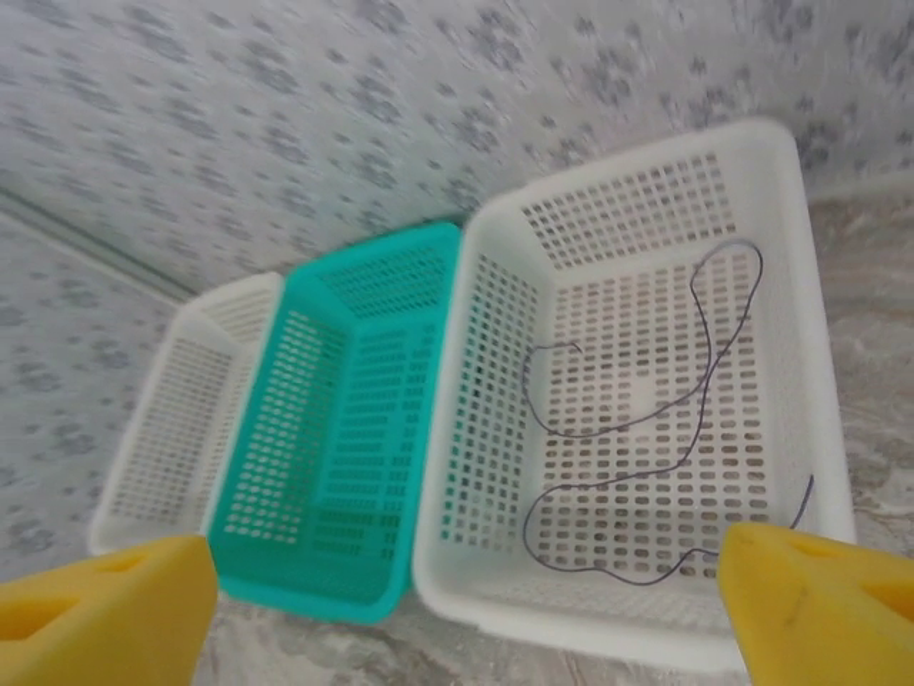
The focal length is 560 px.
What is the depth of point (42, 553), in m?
0.645
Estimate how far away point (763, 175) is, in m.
0.392
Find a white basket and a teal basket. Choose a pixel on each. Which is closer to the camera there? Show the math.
White basket: at (629, 639), depth ~ 29.7 cm
Teal basket: at (286, 429), depth ~ 61.7 cm
Comparison: 29.7 < 61.7
Closer: white basket
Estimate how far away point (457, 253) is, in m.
0.505
